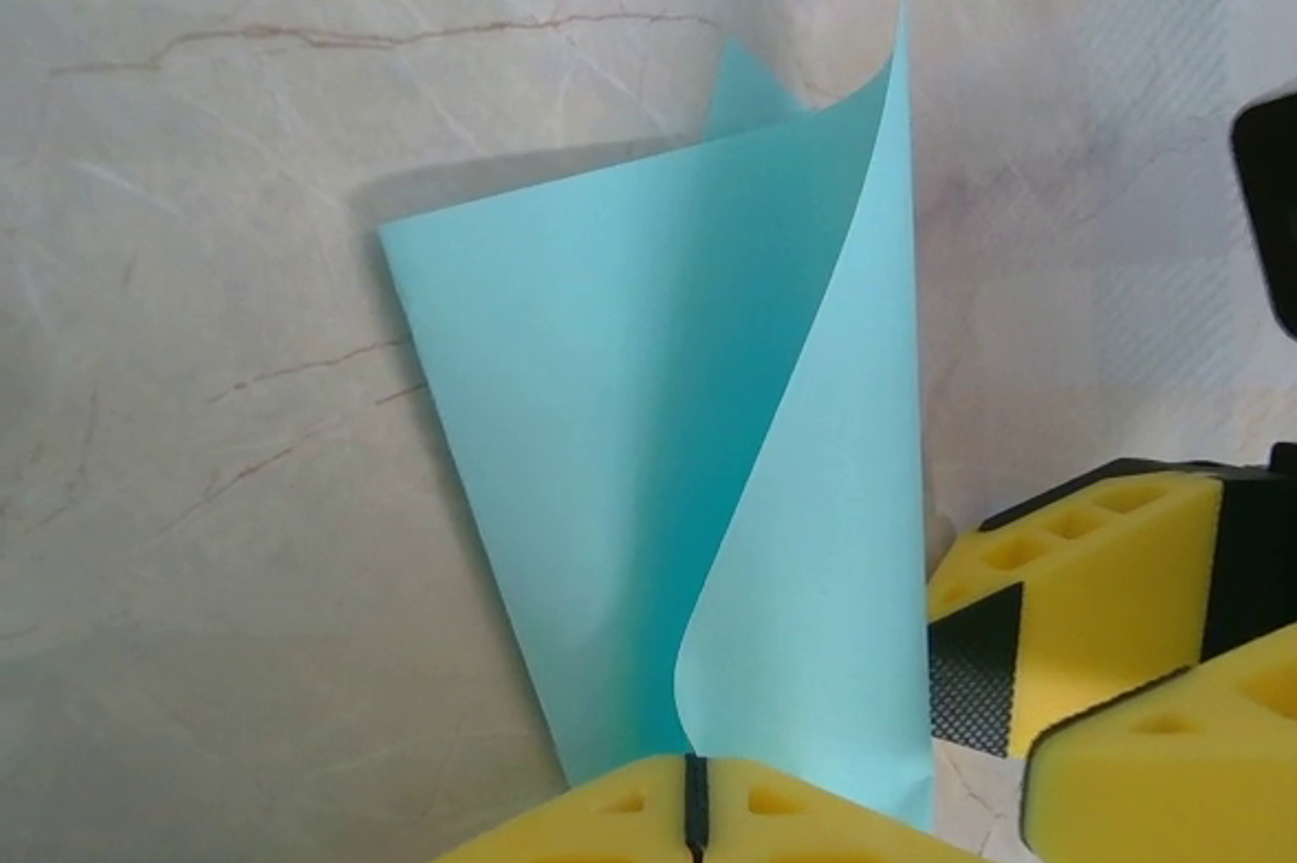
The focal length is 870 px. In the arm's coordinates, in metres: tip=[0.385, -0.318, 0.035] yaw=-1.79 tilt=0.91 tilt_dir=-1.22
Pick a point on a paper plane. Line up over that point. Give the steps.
Paper plane: pixel (661, 500)
Spot straight below the gripper: (629, 782)
Offset right in the image ≈ 0.003 m
Offset up in the image ≈ 0.032 m
Image right, in the arm's axes = (cos(yaw), sin(yaw)) = (cos(-1.79), sin(-1.79)) = (-0.217, -0.976)
Image up, in the arm's axes = (-sin(yaw), cos(yaw)) = (0.976, -0.217)
Move = offset right × image right + offset up × image up = 0.003 × (-0.217, -0.976) + 0.032 × (0.976, -0.217) = (0.031, -0.010) m
New position = tip + move = (0.385, -0.318) + (0.031, -0.010) = (0.416, -0.328) m
Distance to move = √(0.031² + (-0.010)²) = 0.033 m
Lined up before moving (within 0.02 m)? 0.033 ≥ 0.02, so no
